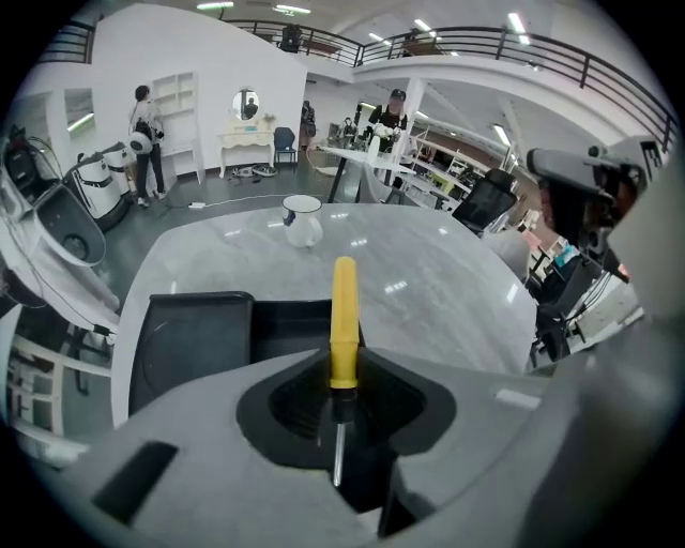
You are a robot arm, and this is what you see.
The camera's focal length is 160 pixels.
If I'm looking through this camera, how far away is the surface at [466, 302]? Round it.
13 inches
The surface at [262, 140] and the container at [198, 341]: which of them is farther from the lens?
the surface at [262, 140]
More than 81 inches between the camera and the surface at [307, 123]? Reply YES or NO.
YES
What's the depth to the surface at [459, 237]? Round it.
23 inches
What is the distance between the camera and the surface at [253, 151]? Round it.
94 inches
